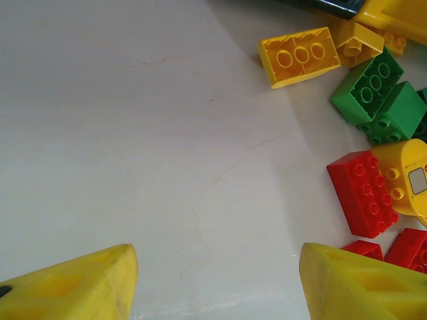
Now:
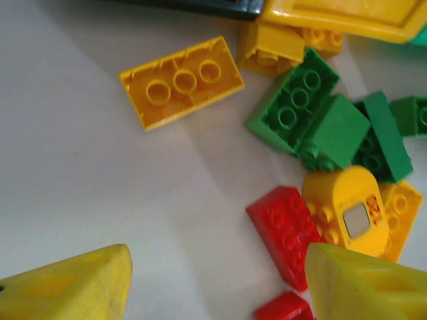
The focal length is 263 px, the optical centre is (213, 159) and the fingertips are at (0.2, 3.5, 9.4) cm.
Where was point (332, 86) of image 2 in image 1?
[398, 77]
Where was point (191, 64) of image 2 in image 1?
[305, 43]
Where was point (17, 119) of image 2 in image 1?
[175, 67]
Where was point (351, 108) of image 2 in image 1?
[414, 93]
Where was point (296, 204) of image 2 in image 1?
[373, 162]
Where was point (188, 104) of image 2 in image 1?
[303, 71]
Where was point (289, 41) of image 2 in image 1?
[375, 36]
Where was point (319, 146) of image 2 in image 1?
[392, 117]
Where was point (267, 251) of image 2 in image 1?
[340, 204]
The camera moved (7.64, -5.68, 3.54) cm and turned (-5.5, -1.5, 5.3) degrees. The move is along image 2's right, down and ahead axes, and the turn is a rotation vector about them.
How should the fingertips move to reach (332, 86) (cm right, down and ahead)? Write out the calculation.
In image 1: (398, 77)
Lens distortion: small
Corrected for the turn = (398, 77) rotated by (5.5, 1.5, -5.3) degrees = (406, 28)
Parallax in x = 406 − 332 = 74 px
Pixels from centre = 406 − 213 = 193 px
Depth = (focal length × move right − pixels from centre × move ahead) / parallax = (263 × 7.64 − 193 × 3.54) / 74 = (2009.32 − 683.22) / 74 = 1326.1 / 74 = 17.9 cm
Right of the camera = (x − centre x) × depth / focal length = (332 − 213) × 17.9 / 263 = 8.1 cm
Down from the camera = (y − centre y) × depth / focal length = (86 − 159) × 17.9 / 263 = -5.0 cm
From the fingertips = (right, down, depth) − fingertips = (8.1, -5.0, 17.9) − (0.2, 3.5, 9.4) = (7.9, -8.5, 8.5) cm
Between the fingers? no
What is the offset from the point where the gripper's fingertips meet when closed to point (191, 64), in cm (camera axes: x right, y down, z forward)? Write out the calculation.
In image 1: (305, 43)
Lens distortion: small
Corrected for the turn = (305, 43) rotated by (5.5, 1.5, -5.3) degrees = (305, 1)
Parallax in x = 305 − 191 = 114 px
Pixels from centre = 305 − 213 = 92 px
Depth = (focal length × move right − pixels from centre × move ahead) / parallax = (263 × 7.64 − 92 × 3.54) / 114 = (2009.32 − 325.68) / 114 = 1683.64 / 114 = 14.8 cm
Right of the camera = (x − centre x) × depth / focal length = (191 − 213) × 14.8 / 263 = -1.2 cm
Down from the camera = (y − centre y) × depth / focal length = (64 − 159) × 14.8 / 263 = -5.3 cm
From the fingertips = (right, down, depth) − fingertips = (-1.2, -5.3, 14.8) − (0.2, 3.5, 9.4) = (-1.4, -8.8, 5.4) cm
Between the fingers? no
